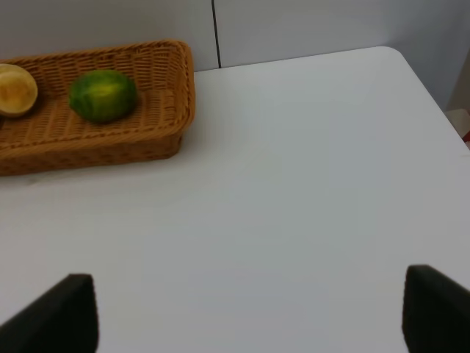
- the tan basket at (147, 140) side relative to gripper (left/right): Left.
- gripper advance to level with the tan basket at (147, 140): 365 millimetres.
